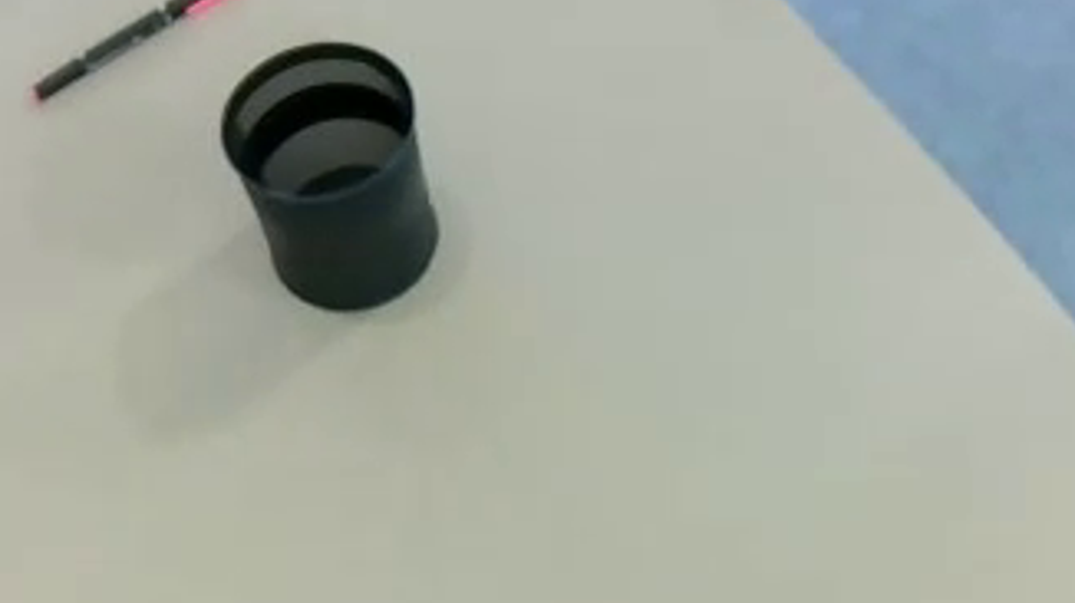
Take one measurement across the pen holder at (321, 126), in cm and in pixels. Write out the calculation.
Real size ≈ 12.3 cm
Edges: (303, 46), (356, 308)
Size in the image = √((356 − 303)² + (308 − 46)²) = 267 px
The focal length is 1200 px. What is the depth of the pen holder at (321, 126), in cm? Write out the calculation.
Distance = focal length × real size / size in the image = 1200 × 12.3 / 267 = 55.3 cm
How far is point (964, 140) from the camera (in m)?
1.706
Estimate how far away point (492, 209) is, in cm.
57.5
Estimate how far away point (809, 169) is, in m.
0.582
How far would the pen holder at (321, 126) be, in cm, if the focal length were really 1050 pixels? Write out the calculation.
Distance = focal length × real size / size in the image = 1050 × 12.3 / 267 = 48.4 cm
